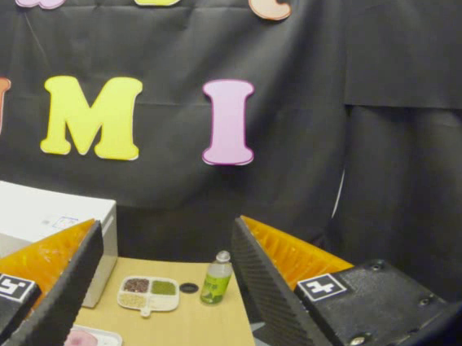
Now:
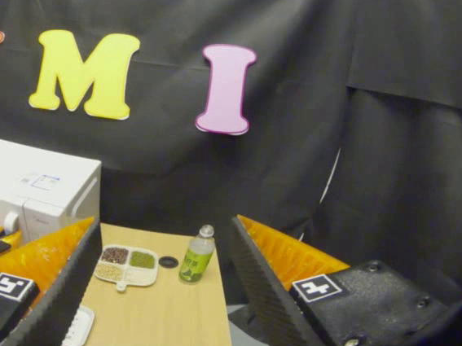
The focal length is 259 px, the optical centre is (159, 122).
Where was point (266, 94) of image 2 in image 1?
[267, 123]
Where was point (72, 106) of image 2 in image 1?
[83, 149]
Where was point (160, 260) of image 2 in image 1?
[180, 287]
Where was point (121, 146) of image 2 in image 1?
[133, 184]
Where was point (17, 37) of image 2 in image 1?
[23, 84]
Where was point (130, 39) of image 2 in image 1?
[133, 82]
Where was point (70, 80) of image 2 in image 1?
[78, 124]
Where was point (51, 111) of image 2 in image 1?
[63, 155]
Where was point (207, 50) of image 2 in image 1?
[207, 87]
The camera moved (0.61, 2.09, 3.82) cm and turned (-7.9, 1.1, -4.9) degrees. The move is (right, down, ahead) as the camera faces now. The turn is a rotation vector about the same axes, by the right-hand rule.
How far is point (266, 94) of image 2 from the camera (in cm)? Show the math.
Same point in image 1: (267, 123)
Lens distortion: too large to triangulate
Depth ≈ 78.7 cm
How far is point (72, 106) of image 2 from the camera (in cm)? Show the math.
Same point in image 1: (83, 149)
Lens distortion: too large to triangulate
Depth ≈ 84.0 cm
